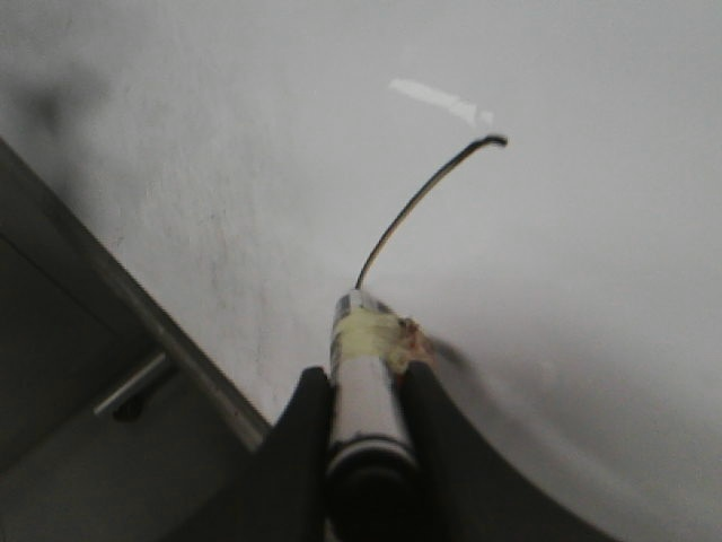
What's the as-the-crow-flies distance from the surface at (248, 417) to the surface at (302, 379) in centimeters? Digits only.
18.1
please estimate depth for the surface at (230, 351)
Use centimeters. Digits only.
28.2
Distance of the surface at (536, 168) from the lens in centimeters? Digits only.
16.1
Please report the distance between the lens and the surface at (404, 253). Use centimeters. Digits only.
19.8
The surface at (544, 513) and the surface at (302, 379): which is further from the camera?
surface at (302, 379)
